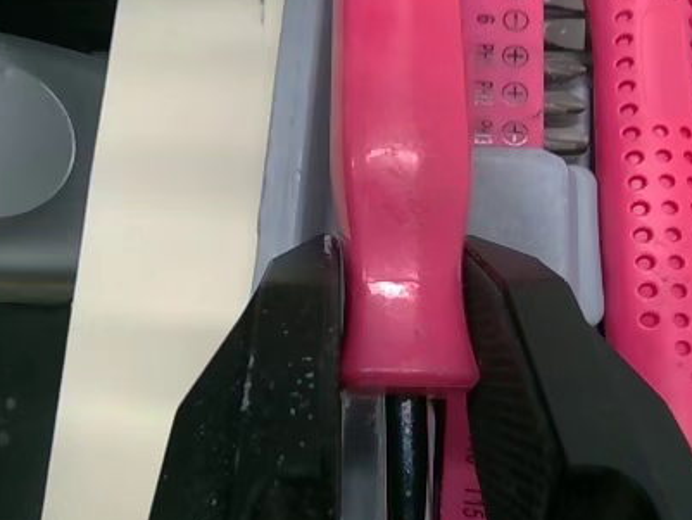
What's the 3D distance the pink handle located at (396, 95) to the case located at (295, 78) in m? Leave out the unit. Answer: 0.039
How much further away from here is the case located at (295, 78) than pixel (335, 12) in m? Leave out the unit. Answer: 0.026
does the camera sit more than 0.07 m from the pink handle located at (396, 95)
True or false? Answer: True.
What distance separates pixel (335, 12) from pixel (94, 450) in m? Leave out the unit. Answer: 0.095
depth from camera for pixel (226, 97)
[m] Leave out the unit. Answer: 0.147
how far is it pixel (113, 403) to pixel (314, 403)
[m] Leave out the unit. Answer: 0.086
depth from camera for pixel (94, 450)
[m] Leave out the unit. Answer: 0.134
